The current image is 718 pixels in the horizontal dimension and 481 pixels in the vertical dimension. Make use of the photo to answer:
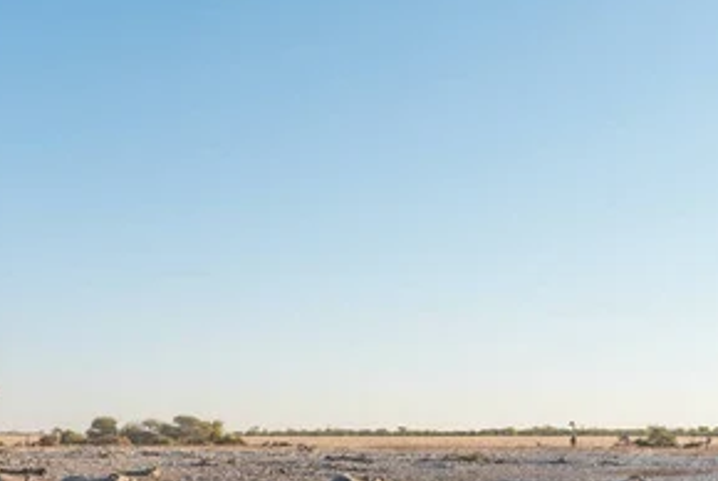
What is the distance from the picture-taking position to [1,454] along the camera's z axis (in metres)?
59.8

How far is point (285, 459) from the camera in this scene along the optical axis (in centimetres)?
6149

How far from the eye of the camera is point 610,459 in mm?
62036

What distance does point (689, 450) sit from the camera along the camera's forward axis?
243 feet

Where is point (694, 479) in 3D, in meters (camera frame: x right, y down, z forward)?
(16.16, 11.57, 47.71)

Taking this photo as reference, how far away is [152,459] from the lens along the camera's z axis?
6098 centimetres

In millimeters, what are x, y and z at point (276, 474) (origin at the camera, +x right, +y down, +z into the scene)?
(-4164, 11792, 49469)

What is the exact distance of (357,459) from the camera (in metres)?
60.3

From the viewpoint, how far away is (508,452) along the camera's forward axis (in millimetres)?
75924

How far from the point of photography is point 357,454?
67.3 m

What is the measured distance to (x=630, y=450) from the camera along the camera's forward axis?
7634 cm

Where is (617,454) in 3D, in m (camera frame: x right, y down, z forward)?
(17.70, 14.74, 67.82)
